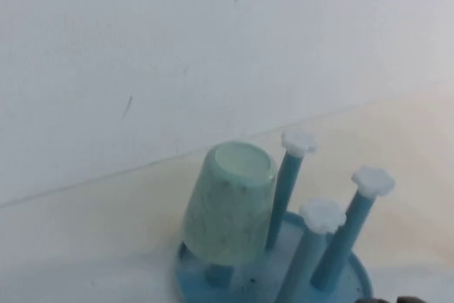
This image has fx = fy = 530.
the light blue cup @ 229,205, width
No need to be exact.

Maybe 68 mm.

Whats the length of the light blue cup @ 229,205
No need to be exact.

About 107 mm, I think.

